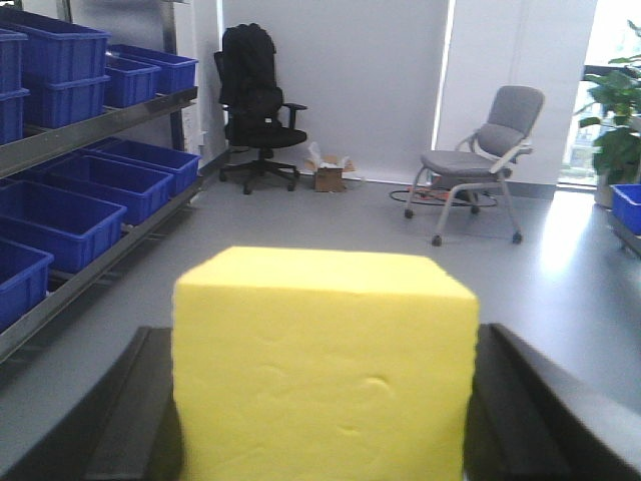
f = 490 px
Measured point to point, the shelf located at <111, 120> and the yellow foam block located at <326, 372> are 7 ft apart.
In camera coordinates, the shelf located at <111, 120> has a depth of 7 ft.
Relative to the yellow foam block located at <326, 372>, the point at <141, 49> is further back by 8 ft.
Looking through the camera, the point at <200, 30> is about 11 ft away.
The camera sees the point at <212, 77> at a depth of 12 ft.
